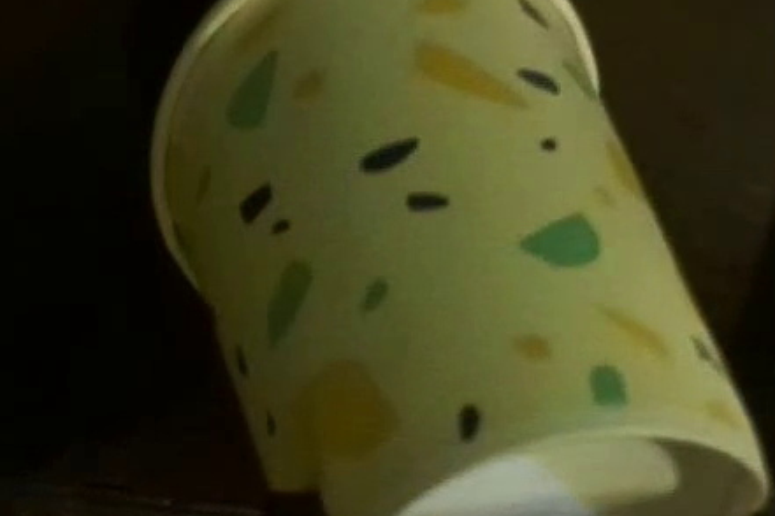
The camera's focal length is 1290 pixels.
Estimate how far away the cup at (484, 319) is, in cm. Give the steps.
Physical size ≈ 6.2 cm
Endpoints: (245, 415), (666, 246)
Size in the image = √((666 − 245)² + (415 − 246)²) = 454 px
Depth = focal length × physical size ÷ size in the image = 1290 × 6.2 ÷ 454 = 17.6 cm
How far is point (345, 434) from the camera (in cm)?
16.0
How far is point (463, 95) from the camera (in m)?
0.18
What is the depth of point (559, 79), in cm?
19.5
